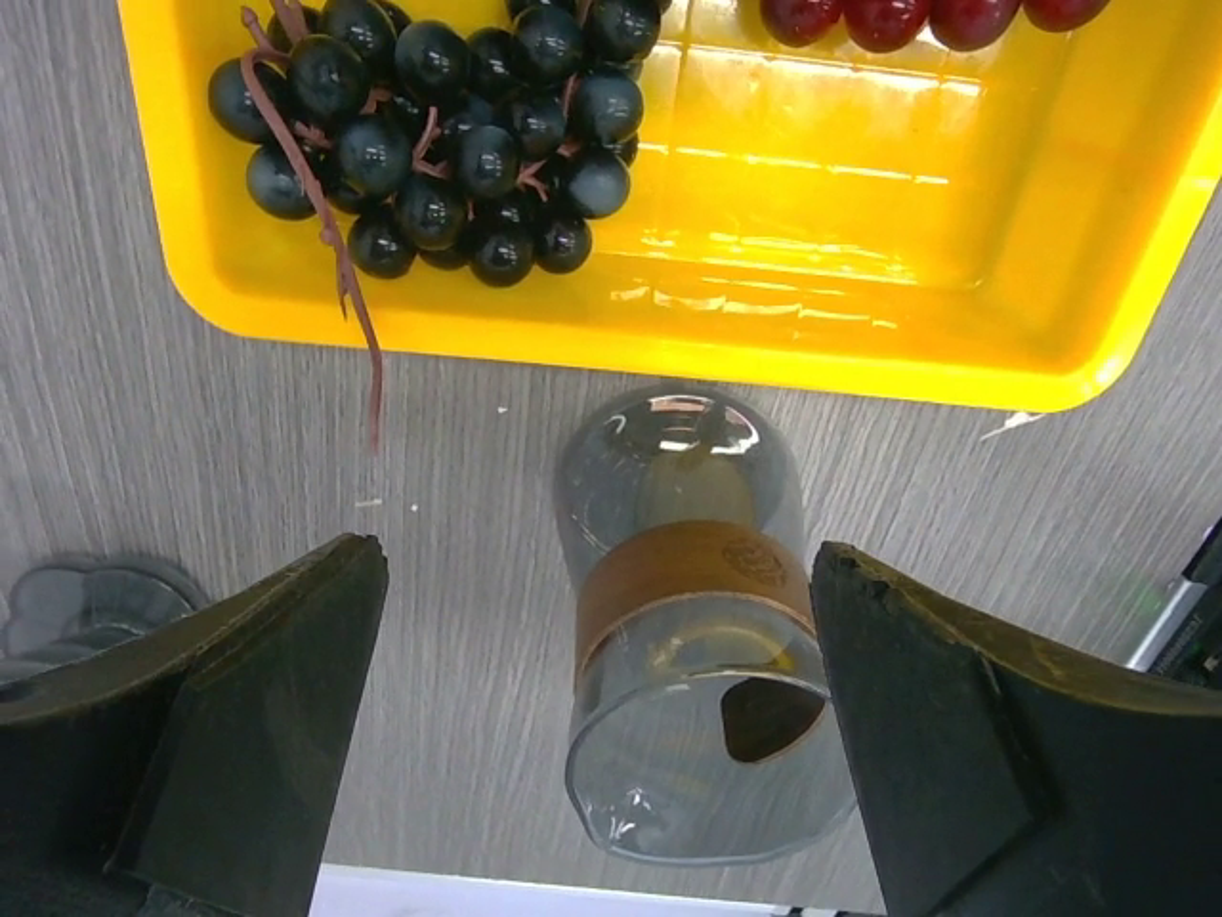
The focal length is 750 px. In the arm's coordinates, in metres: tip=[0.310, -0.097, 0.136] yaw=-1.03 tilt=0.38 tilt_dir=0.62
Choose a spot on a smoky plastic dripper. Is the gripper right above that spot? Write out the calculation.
Smoky plastic dripper: pixel (77, 608)
Where the gripper would land: (609, 344)
Offset right in the picture ≈ -0.217 m
Offset up in the picture ≈ -0.110 m
Picture right, in the arm's axes = (cos(yaw), sin(yaw)) = (cos(-1.03), sin(-1.03)) = (0.515, -0.857)
Picture up, in the arm's axes = (-sin(yaw), cos(yaw)) = (0.857, 0.515)
Move = offset right × picture right + offset up × picture up = -0.217 × (0.515, -0.857) + (-0.110) × (0.857, 0.515) = (-0.206, 0.129) m
Goal = tip + move = (0.310, -0.097) + (-0.206, 0.129) = (0.104, 0.032) m
Length of the move = √((-0.206)² + 0.129²) = 0.243 m
Lined up (within 0.02 m)? 0.243 ≥ 0.02, so no
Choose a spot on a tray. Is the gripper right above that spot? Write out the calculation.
Tray: pixel (898, 363)
Where the gripper would land: (609, 344)
Offset right in the picture ≈ 0.077 m
Offset up in the picture ≈ 0.017 m (measured parallel to the ground, though from here the point appears below the landing spot)
Picture right, in the arm's axes = (cos(yaw), sin(yaw)) = (cos(-1.03), sin(-1.03)) = (0.515, -0.857)
Picture up, in the arm's axes = (-sin(yaw), cos(yaw)) = (0.857, 0.515)
Move = offset right × picture right + offset up × picture up = 0.077 × (0.515, -0.857) + 0.017 × (0.857, 0.515) = (0.054, -0.057) m
Goal = tip + move = (0.310, -0.097) + (0.054, -0.057) = (0.364, -0.154) m
Length of the move = √(0.054² + (-0.057)²) = 0.079 m
Lined up (within 0.02 m)? 0.079 ≥ 0.02, so no
